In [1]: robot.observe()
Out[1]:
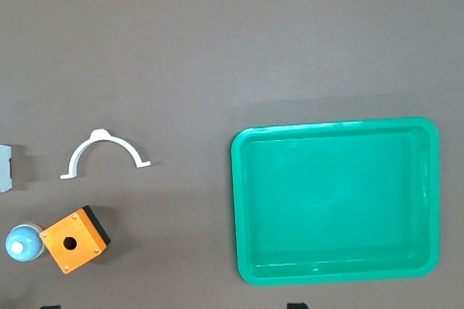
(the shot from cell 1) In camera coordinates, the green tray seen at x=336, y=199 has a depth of 64cm.
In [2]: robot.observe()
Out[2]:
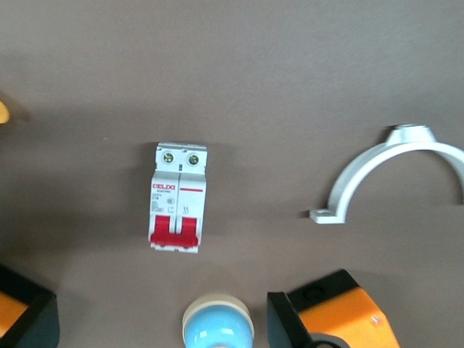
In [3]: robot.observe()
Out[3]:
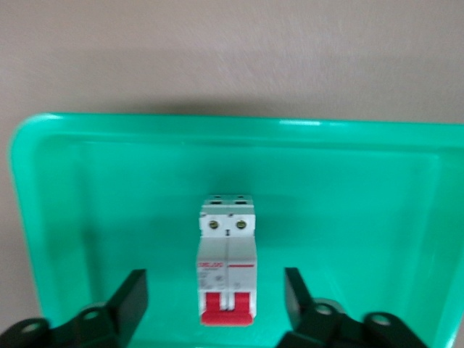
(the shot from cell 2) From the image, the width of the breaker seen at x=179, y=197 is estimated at 4cm.
